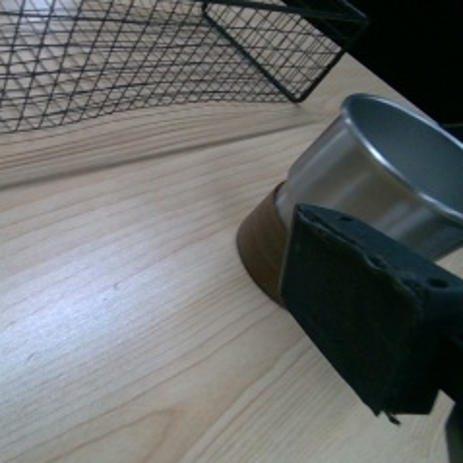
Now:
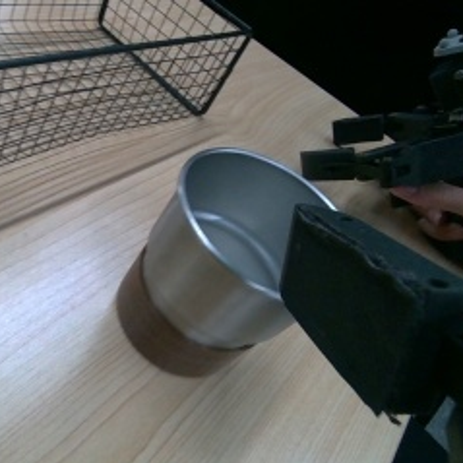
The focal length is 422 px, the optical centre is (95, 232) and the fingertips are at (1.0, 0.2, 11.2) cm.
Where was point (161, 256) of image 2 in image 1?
[319, 181]
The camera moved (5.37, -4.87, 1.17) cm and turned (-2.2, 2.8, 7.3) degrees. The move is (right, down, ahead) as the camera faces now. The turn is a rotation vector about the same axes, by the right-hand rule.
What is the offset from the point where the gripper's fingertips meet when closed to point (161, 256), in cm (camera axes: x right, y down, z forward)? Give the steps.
Match in image 1: (319, 181)
Lens distortion: small
Corrected for the turn = (319, 181) rotated by (2.2, -2.8, -7.3) degrees = (286, 140)
Shift in x = 286 - 161 = 125 px
Pixels from centre = 286 - 95 = 191 px
Depth = (focal length * move right - pixels from centre * move ahead) / shift = (422 * 5.37 - 191 * 1.17) / 125 = (2266.14 - 223.47) / 125 = 2042.67 / 125 = 16.3 cm
Right of the camera = (x - centre x) * depth / focal length = (161 - 95) * 16.3 / 422 = 2.5 cm
Down from the camera = (y - centre y) * depth / focal length = (256 - 232) * 16.3 / 422 = 0.9 cm
Offset = (right, down, depth) - fingertips = (2.5, 0.9, 16.3) - (1.0, 0.2, 11.2) = (1.5, 0.7, 5.1) cm
Between the fingers? no
